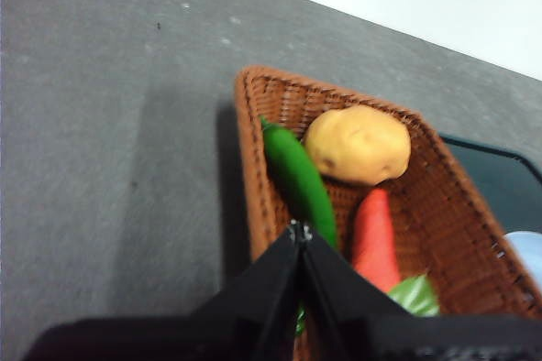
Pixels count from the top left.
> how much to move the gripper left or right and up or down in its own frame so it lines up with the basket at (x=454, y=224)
right: 121 mm / down: 96 mm
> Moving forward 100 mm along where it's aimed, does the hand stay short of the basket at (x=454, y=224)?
yes
